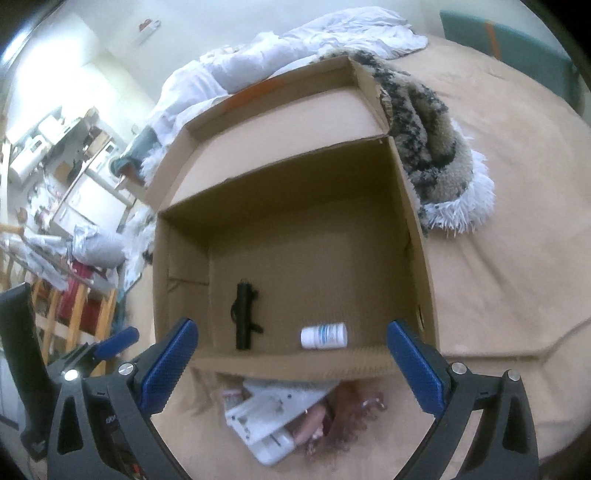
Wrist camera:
depth to the open cardboard box seen at (x=295, y=206)	11.0 inches
pixel (x=271, y=422) camera distance	7.1 inches
depth to the furry black-and-cream throw	9.4 inches
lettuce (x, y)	Lettuce not visible
white bottle (x, y)	(x=324, y=335)
